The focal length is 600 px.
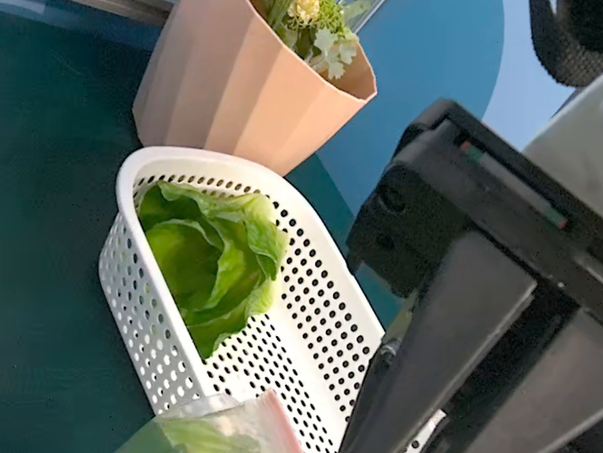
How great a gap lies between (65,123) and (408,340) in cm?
47.4

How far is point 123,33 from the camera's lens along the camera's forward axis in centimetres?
65.4

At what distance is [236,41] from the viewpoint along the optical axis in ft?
1.642

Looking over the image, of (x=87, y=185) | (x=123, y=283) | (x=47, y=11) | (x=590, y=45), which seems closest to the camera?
(x=590, y=45)

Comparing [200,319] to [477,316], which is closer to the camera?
[477,316]

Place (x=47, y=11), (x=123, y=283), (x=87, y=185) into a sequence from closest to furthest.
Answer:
(x=123, y=283), (x=87, y=185), (x=47, y=11)

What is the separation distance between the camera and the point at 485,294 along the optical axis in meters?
0.130

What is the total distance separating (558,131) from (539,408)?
0.056 meters

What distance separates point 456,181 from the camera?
14.0 cm

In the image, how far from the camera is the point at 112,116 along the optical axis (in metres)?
0.586

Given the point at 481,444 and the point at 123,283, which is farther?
the point at 123,283

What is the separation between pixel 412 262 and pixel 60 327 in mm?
322

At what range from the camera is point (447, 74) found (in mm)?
806

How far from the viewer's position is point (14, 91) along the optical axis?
0.514 metres

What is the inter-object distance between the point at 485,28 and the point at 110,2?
1.486 feet

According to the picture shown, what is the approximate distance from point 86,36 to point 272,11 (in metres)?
0.210

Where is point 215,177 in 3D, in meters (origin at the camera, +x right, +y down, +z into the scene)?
(-0.075, -0.035, 0.522)

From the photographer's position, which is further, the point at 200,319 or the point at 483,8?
the point at 483,8

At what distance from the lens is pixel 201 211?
1.399 feet

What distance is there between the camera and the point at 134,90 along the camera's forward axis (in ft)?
2.071

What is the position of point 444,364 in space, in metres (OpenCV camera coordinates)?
(0.031, 0.029, 0.127)

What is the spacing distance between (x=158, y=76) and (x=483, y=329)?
0.489m

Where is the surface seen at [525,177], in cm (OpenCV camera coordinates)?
(5.1, -0.9, 14.1)
